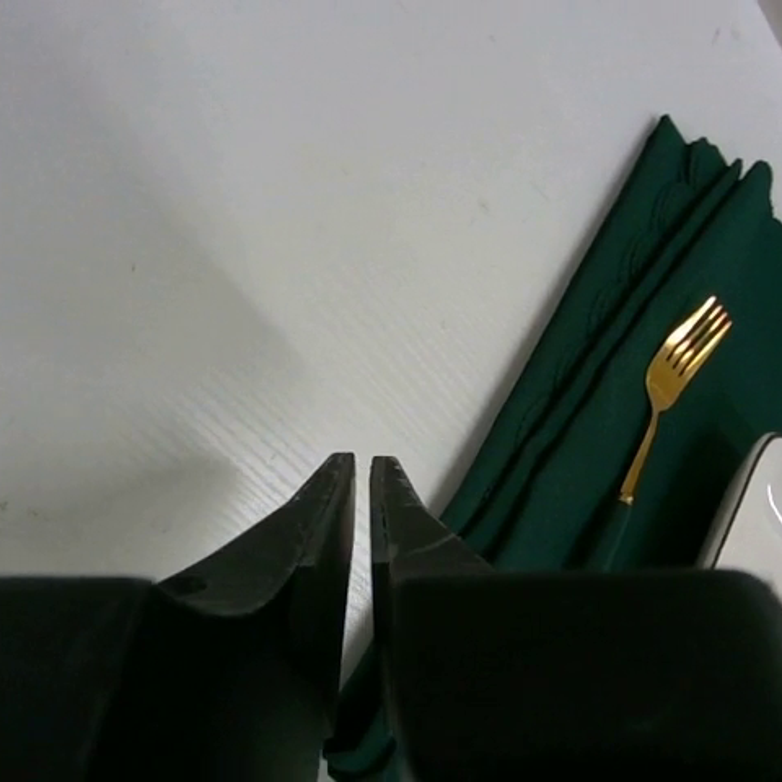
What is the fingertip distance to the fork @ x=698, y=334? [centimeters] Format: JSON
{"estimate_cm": 21.5}
